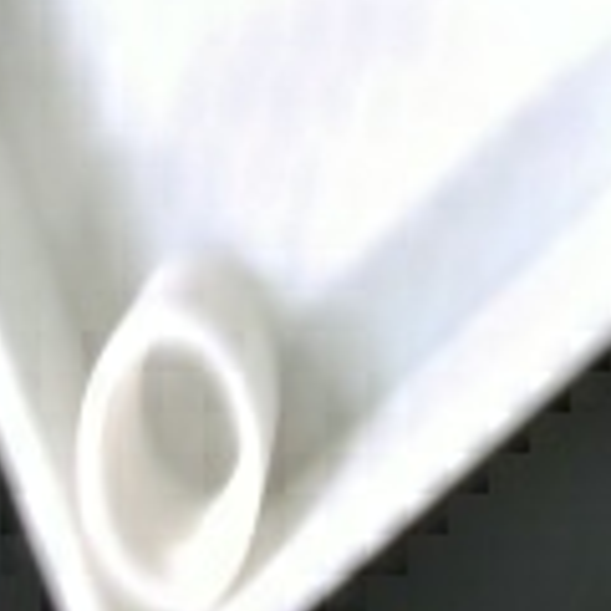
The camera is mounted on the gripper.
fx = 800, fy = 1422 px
The spot at pixel (129, 358) is at a depth of 6.2 inches.
The distance from the camera to the spot at pixel (226, 358) is 6.0 inches.
The estimated distance from the spot at pixel (7, 78) to the spot at pixel (22, 511) is 2.1 inches.
